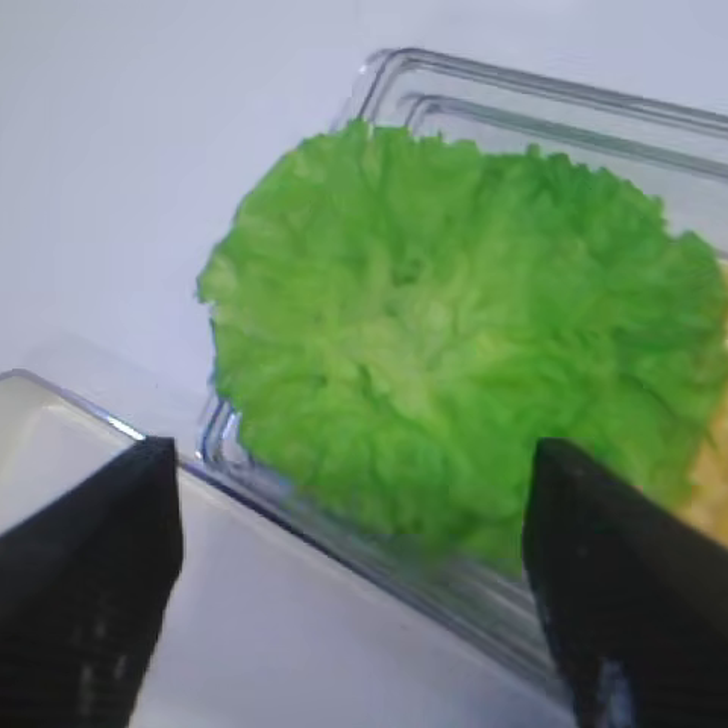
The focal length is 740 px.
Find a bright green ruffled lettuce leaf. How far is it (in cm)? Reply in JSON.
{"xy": [431, 304], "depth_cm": 21.8}
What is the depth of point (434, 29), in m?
0.297
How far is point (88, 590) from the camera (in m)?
0.085
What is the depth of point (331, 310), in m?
0.214
